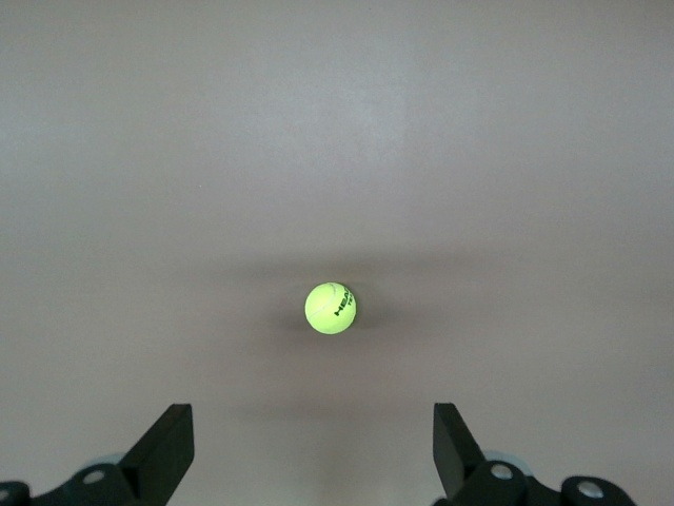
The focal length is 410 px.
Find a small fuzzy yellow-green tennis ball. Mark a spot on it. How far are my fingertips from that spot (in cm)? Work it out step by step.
Where the fingertips would meet: at (314, 412), depth ≈ 16.4 cm
Small fuzzy yellow-green tennis ball: at (331, 303), depth ≈ 48.1 cm
Forward = object depth - fingertip depth = 48.1 - 16.4 = 31.7 cm
Right of the fingertips ≈ 0.0 cm
Down from the fingertips ≈ -0.9 cm
Total distance = √(forward² + right² + down²) = √(31.7² + 0.0² + (-0.9)²) = 31.7 cm
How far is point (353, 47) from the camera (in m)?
0.501
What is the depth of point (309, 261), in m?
0.556
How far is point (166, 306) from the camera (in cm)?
57.5
